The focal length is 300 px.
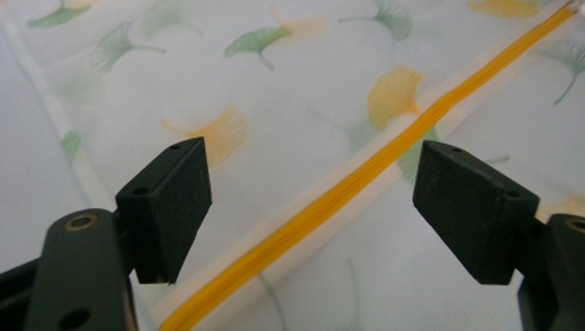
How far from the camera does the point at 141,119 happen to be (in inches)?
8.29

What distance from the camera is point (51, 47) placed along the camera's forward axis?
10.05 inches

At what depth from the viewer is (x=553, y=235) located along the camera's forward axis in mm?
62

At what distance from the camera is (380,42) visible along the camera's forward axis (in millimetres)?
228

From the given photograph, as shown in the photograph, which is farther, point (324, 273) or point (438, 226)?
point (324, 273)

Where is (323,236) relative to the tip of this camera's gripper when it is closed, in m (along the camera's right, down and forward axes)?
(0.012, 0.043, 0.056)

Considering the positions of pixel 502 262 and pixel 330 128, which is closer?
pixel 502 262

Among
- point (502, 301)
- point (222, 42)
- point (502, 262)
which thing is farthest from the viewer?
point (222, 42)

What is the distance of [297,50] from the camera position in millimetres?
230

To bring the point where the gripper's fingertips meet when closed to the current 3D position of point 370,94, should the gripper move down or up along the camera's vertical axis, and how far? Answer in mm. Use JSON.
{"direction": "up", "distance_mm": 44}

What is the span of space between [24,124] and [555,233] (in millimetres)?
299

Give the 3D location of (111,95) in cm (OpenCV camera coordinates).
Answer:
(-13.7, -5.3, 22.4)

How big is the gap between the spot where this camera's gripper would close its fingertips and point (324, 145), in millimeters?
84

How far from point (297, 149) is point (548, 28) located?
0.710 feet

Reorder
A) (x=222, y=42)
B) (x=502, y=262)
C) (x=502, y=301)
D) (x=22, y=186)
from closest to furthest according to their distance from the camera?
(x=502, y=262) < (x=502, y=301) < (x=22, y=186) < (x=222, y=42)

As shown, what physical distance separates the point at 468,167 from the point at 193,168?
3.08 inches

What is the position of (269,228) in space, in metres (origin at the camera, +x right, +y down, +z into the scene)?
(-0.013, 0.035, 0.167)

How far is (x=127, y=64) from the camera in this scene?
23.8 cm

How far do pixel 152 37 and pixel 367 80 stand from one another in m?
0.182

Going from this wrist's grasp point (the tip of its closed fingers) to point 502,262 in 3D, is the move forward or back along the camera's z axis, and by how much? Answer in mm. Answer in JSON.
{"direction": "back", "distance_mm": 34}

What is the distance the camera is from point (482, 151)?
17.8 centimetres

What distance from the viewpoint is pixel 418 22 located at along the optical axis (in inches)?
9.32

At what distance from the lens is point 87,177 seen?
19.3cm

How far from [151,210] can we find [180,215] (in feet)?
0.041

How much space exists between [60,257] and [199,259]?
106 mm

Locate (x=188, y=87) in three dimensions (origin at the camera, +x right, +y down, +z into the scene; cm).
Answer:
(-7.7, -5.8, 22.1)
